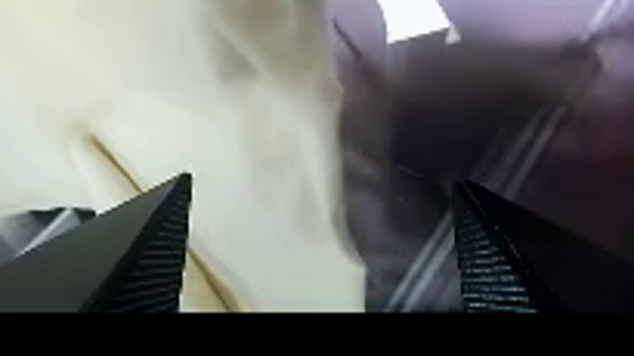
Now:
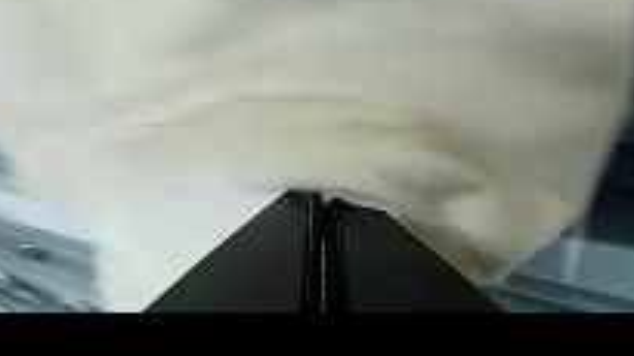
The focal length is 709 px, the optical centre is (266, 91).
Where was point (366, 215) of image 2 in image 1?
on the gripper
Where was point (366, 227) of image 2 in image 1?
on the gripper
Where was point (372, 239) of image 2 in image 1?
on the gripper
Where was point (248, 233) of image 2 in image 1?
on the gripper
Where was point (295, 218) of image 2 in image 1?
on the gripper
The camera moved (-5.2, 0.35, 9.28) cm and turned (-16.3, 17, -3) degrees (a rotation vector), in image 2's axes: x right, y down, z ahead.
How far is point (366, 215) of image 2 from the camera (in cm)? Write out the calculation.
Same point in image 1: it moves with the camera, so can't triangulate
Estimated depth ≈ 13.9 cm
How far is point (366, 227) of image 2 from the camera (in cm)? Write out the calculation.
Same point in image 1: it moves with the camera, so can't triangulate
Estimated depth ≈ 13.1 cm
